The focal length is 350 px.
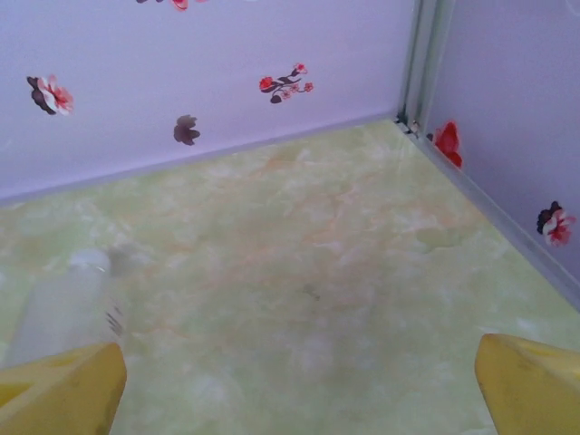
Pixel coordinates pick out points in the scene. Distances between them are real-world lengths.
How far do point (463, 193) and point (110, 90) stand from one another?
0.401 metres

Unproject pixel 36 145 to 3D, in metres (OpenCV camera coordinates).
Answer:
(-0.299, -0.085, 0.408)

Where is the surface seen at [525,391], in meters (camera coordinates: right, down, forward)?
(0.049, 0.037, 0.074)

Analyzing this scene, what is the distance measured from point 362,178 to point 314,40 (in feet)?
0.584

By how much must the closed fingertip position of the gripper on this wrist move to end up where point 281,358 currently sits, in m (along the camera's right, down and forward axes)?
(-0.010, 0.066, 0.163)

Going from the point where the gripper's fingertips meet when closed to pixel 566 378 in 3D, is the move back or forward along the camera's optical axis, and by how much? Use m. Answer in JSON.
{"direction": "back", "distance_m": 0.027}

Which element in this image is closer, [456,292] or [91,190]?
[456,292]

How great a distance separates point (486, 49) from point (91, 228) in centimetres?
45.9

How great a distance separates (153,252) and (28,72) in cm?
23.0

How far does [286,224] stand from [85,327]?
0.636 ft

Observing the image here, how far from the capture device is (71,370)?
0.247 feet

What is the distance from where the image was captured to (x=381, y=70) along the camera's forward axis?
1.536 ft

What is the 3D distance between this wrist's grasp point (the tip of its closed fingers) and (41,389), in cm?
5.6

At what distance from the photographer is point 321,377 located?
0.804ft

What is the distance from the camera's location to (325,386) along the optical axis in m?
0.240

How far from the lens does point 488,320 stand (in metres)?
0.265

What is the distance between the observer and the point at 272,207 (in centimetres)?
36.9

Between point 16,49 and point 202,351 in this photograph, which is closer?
point 202,351

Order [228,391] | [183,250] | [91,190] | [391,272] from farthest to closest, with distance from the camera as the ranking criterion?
1. [91,190]
2. [183,250]
3. [391,272]
4. [228,391]

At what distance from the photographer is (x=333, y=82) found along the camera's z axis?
0.461 meters

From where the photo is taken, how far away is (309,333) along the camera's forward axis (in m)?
0.269

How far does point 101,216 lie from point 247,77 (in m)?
0.231

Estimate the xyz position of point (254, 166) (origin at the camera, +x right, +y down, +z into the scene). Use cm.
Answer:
(-4.6, -6.2, 42.1)

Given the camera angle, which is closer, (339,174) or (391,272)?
(391,272)

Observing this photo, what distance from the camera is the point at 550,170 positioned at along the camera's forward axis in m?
0.337

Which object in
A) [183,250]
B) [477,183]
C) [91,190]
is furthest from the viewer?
[477,183]

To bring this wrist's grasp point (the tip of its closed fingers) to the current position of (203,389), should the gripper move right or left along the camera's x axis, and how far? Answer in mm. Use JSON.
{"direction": "left", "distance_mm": 64}
